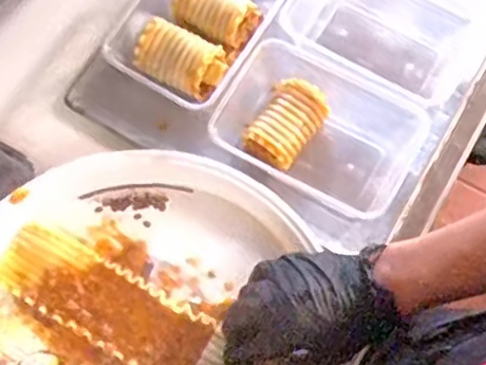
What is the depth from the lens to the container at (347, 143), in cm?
62.5
